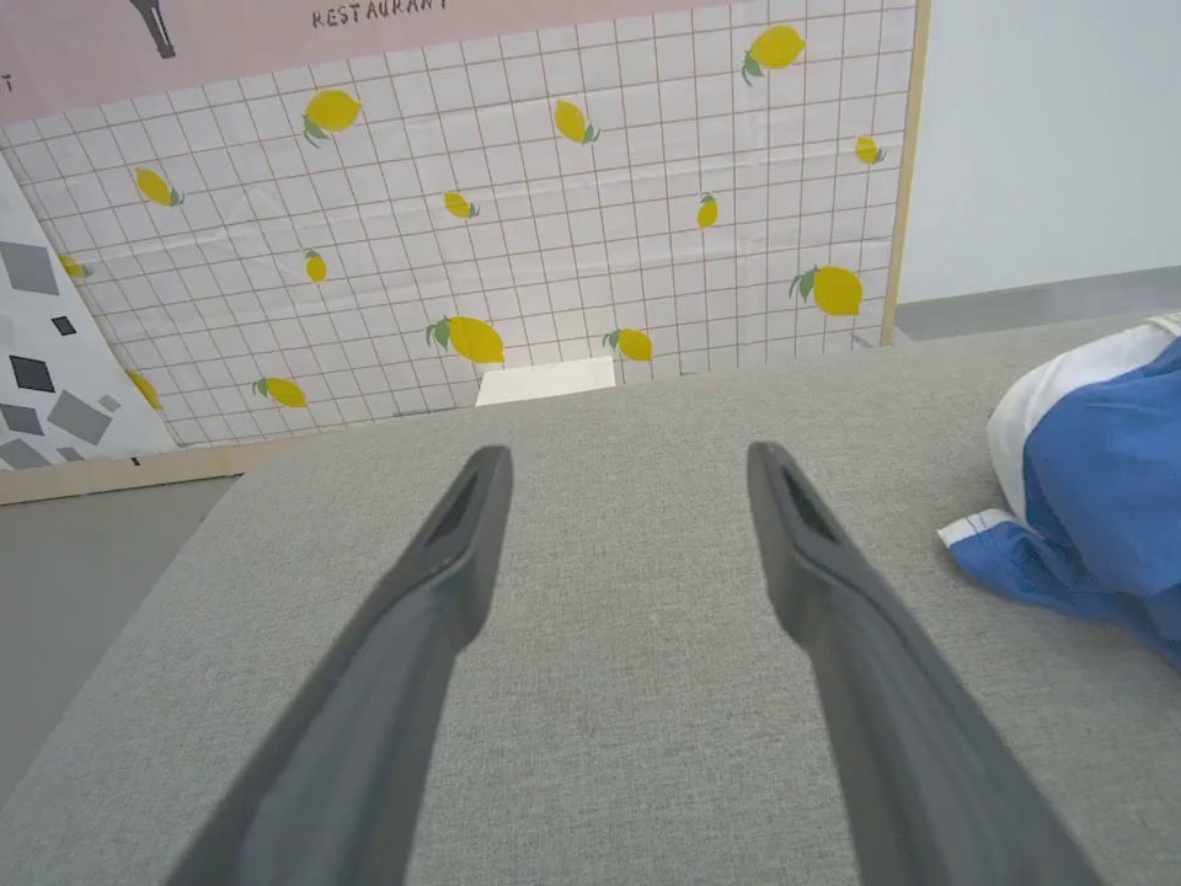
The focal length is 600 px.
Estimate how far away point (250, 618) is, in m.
0.318
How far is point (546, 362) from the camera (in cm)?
96.7
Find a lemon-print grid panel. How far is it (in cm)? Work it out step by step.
Location: (507, 247)
Endpoints: (76, 284), (902, 158)
Apparent span = √((902 − 76)² + (284 − 158)²) = 836 px
Physical span ≈ 120.6 cm
Depth = focal length × physical span / apparent span = 600 × 120.6 / 836 = 86.6 cm
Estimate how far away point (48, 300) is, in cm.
85.9
